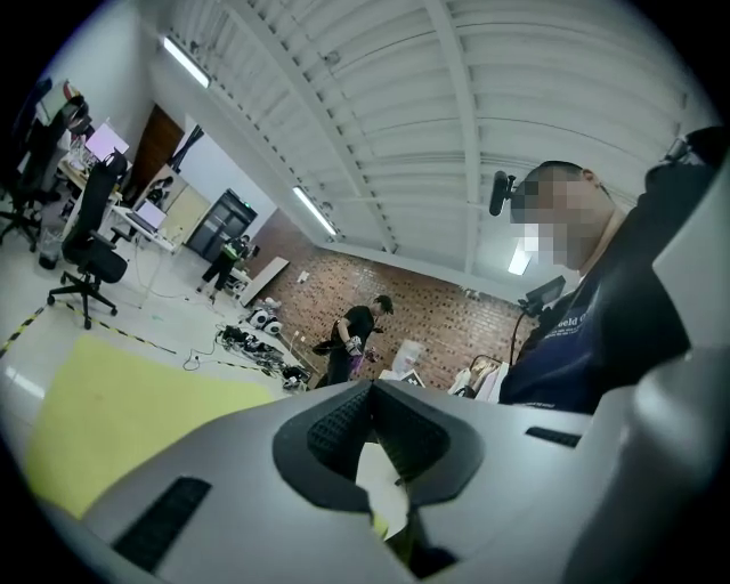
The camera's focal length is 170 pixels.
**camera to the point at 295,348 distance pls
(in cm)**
The depth is 326.7 centimeters.

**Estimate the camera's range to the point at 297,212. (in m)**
Approximately 3.642 meters.

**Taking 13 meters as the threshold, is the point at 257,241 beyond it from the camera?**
nope

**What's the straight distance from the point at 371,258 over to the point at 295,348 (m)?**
Estimated: 2.439 meters.

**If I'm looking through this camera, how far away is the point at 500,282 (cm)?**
It's 232.3 centimeters away.

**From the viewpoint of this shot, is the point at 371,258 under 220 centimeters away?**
nope

